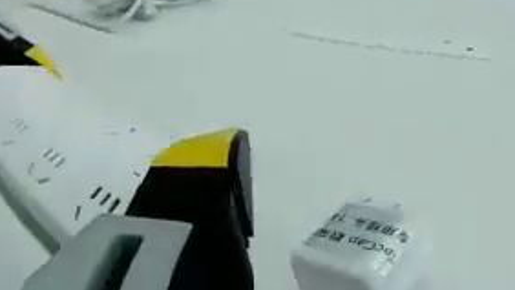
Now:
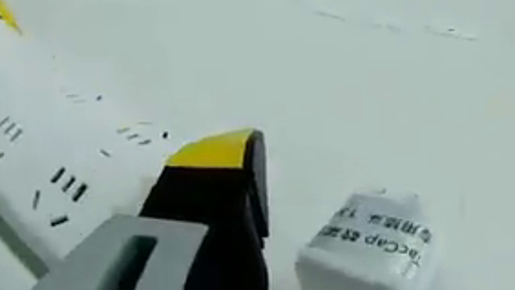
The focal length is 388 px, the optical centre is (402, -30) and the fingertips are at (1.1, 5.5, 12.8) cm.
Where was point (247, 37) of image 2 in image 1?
[272, 69]
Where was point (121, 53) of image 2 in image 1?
[154, 91]
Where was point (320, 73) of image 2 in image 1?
[339, 98]
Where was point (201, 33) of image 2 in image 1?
[229, 68]
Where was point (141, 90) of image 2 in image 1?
[170, 120]
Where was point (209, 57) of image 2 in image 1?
[235, 89]
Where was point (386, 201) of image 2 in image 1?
[372, 208]
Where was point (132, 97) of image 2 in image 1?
[162, 127]
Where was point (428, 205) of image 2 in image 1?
[415, 213]
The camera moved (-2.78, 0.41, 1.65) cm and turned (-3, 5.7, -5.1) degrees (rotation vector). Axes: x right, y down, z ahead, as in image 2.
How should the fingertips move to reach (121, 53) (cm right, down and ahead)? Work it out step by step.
In image 1: (154, 91)
Lens distortion: too large to triangulate
Depth ≈ 22.8 cm
Right of the camera ≈ -20.9 cm
Down from the camera ≈ 6.2 cm
From the fingertips = (right, down, depth) - fingertips = (-20.9, 6.2, 22.8) - (1.1, 5.5, 12.8) = (-22.0, 0.7, 10.0) cm
Between the fingers? no
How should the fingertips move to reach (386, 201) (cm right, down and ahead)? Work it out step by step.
In image 1: (372, 208)
Lens distortion: large, but it mostly cancels out here
Without the rotation = (372, 208) rotated by (3, -5.7, 5.1) degrees = (314, 179)
Parallax in x = 314 - 386 = -72 px
Pixels from centre = 314 - 402 = -88 px
Depth = (focal length · move right - pixels from centre · move ahead) / parallax = (388 · (-2.78) - (-88) · 1.65) / (-72) = (-1078.64 - (-145.2)) / (-72) = -933.44 / (-72) = 13.0 cm
Right of the camera ≈ -0.6 cm
Down from the camera ≈ 8.9 cm
From the fingertips = (right, down, depth) - fingertips = (-0.6, 8.9, 13.0) - (1.1, 5.5, 12.8) = (-1.7, 3.4, 0.2) cm
Between the fingers? no
